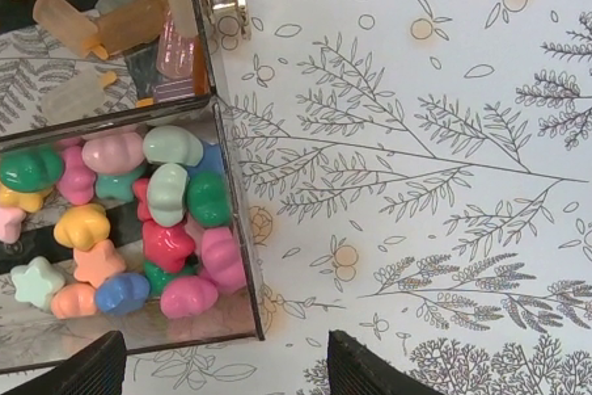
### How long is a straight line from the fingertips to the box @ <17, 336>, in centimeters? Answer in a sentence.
The Euclidean distance from the gripper fingertips to the box @ <17, 336> is 12.6cm.

